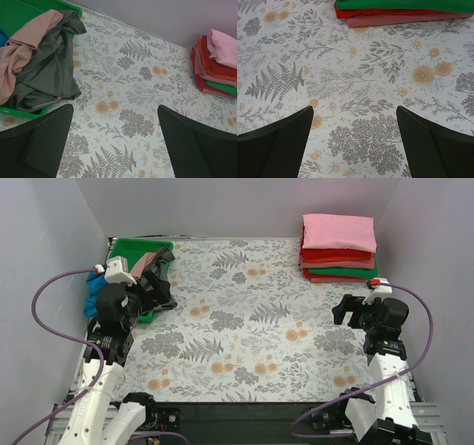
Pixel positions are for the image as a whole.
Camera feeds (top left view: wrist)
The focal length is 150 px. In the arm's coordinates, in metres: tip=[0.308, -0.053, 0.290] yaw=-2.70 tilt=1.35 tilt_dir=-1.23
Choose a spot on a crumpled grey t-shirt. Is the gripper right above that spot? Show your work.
Crumpled grey t-shirt: pixel (48, 70)
Where the gripper would land: (72, 138)
Offset right in the image ≈ -0.086 m
Offset up in the image ≈ 0.138 m
Image right, in the arm's axes = (cos(yaw), sin(yaw)) = (cos(-2.70), sin(-2.70)) = (-0.904, -0.427)
Image up, in the arm's axes = (-sin(yaw), cos(yaw)) = (0.427, -0.904)
Move = offset right × image right + offset up × image up = -0.086 × (-0.904, -0.427) + 0.138 × (0.427, -0.904) = (0.137, -0.088) m
Goal = tip + move = (0.308, -0.053) + (0.137, -0.088) = (0.445, -0.141) m
Length of the move = √(0.137² + (-0.088)²) = 0.163 m
Lined up (within 0.02 m)? 0.163 ≥ 0.02, so no
